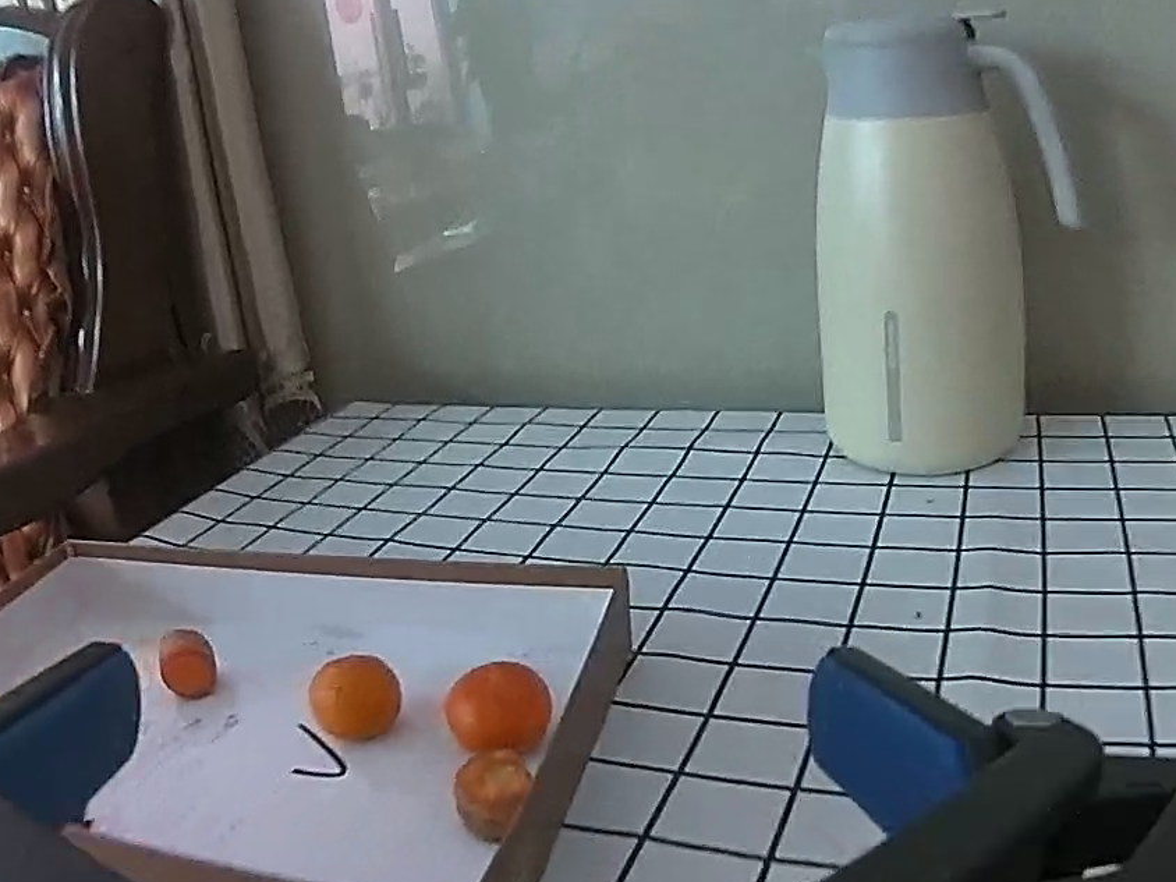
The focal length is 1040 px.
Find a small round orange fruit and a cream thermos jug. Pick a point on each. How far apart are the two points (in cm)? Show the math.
Small round orange fruit: pixel (350, 693), depth ~ 42.9 cm
Cream thermos jug: pixel (923, 328), depth ~ 56.2 cm
Gap in the image plane ~ 35.2 cm
Depth gap = 56.2 - 42.9 = 13.3 cm
Distance = sqrt(gap in the image plane**2 + depth gap**2) = sqrt(35.2**2 + 13.3**2) = 37.6 cm
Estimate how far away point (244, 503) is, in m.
0.72
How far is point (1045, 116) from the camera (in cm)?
50.7
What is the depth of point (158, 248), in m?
0.86
